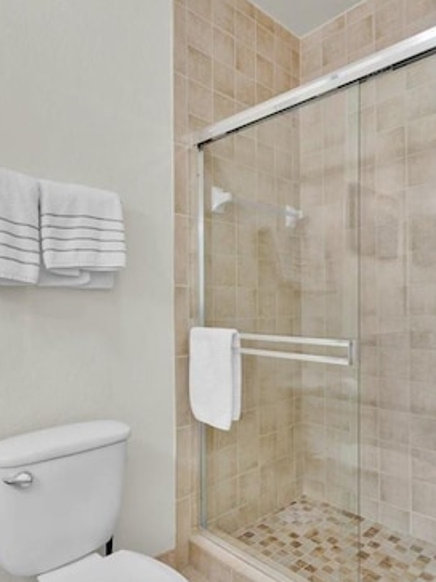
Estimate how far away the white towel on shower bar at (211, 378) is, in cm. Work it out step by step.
Opposite edges: (215, 327), (215, 429)
Actual size ≈ 37.7 cm
Size in the image = 429 − 327 = 102 px
Focal length ≈ 450 px
Distance from the camera = focal length × actual size ÷ size in the image = 450 × 37.7 ÷ 102 = 166.3 cm
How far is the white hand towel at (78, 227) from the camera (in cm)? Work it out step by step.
Opposite edges: (75, 184), (75, 276)
Actual size ≈ 28.0 cm
Size in the image = 276 − 184 = 92 px
Distance from the camera = focal length × actual size ÷ size in the image = 450 × 28.0 ÷ 92 = 137.0 cm
